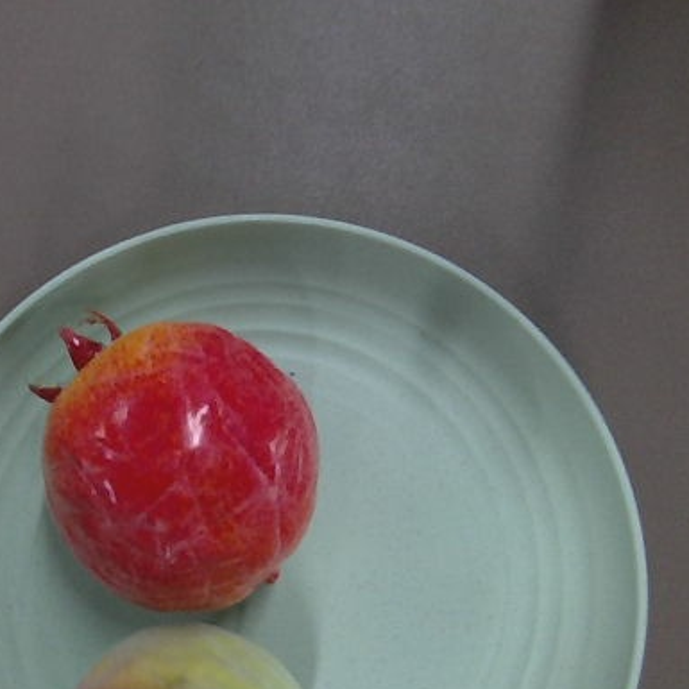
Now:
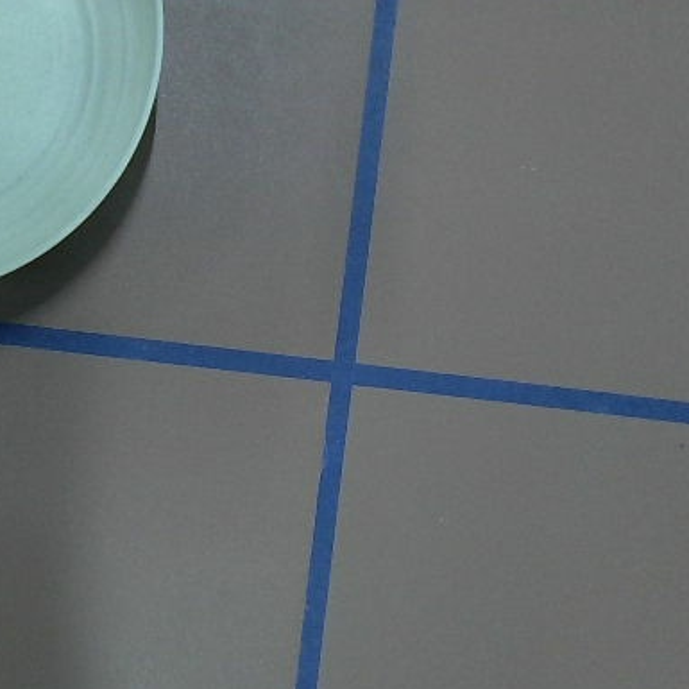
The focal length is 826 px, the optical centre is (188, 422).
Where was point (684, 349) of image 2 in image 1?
out of view
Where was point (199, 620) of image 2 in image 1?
out of view
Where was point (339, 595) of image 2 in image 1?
out of view
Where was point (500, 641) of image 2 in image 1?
out of view
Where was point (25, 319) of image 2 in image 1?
out of view
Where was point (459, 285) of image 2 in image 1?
out of view
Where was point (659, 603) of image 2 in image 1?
out of view
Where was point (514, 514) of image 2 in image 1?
out of view
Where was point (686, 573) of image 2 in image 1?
out of view
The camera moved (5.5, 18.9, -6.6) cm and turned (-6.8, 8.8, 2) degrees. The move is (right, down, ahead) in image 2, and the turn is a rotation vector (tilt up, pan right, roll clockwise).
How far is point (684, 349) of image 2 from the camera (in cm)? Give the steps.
Match in image 1: out of view, so can't triangulate
Depth ≈ 39.6 cm
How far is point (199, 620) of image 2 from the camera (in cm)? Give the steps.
Match in image 1: out of view, so can't triangulate
Depth ≈ 38.7 cm
